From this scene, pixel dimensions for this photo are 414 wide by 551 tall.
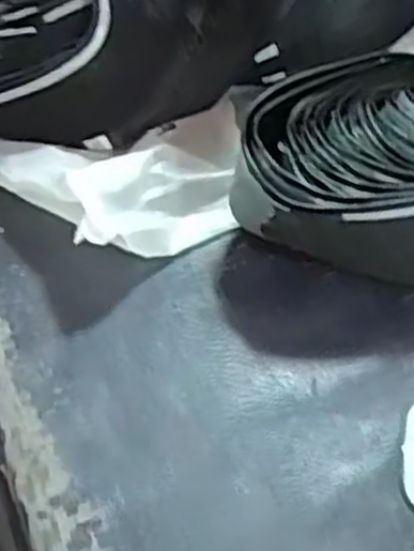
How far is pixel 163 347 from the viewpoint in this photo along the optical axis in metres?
0.443

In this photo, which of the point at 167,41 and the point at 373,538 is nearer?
the point at 373,538

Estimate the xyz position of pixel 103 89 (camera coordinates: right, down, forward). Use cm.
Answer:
(-6.1, -10.9, 47.8)

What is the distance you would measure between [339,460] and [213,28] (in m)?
0.244

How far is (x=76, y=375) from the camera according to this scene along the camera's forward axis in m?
0.430

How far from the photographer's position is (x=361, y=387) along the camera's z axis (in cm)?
43.3

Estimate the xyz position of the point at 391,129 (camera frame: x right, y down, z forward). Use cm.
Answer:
(9.9, -7.8, 43.9)

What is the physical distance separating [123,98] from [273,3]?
4.07 inches

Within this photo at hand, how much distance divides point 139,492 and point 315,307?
0.143m

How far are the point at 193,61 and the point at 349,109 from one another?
0.093m

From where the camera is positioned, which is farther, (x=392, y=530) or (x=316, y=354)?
(x=316, y=354)

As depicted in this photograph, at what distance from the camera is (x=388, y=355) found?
445 mm

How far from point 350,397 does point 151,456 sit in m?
0.106

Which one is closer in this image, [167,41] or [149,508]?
[149,508]

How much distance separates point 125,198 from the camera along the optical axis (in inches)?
18.02

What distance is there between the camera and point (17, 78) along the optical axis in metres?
0.477

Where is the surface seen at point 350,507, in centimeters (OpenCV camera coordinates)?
(6.7, 10.9, 39.2)

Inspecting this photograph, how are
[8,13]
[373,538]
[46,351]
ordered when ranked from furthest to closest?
[8,13], [46,351], [373,538]

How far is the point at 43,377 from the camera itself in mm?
428

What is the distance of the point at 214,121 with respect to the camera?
1.730ft

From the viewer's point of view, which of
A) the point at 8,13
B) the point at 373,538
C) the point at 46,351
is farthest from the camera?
the point at 8,13

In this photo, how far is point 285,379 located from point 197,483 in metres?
0.073

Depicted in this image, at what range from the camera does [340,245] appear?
44.1 cm
